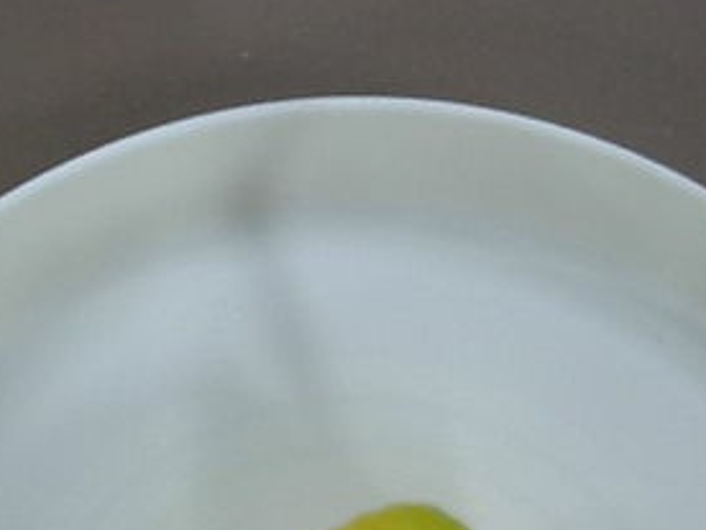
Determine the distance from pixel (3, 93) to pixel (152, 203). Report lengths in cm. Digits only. 3.3
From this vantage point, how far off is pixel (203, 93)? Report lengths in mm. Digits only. 180
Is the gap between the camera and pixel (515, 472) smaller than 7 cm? no
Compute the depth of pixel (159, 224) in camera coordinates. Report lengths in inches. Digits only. 6.5
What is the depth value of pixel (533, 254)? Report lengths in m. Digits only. 0.174
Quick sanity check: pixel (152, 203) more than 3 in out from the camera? yes
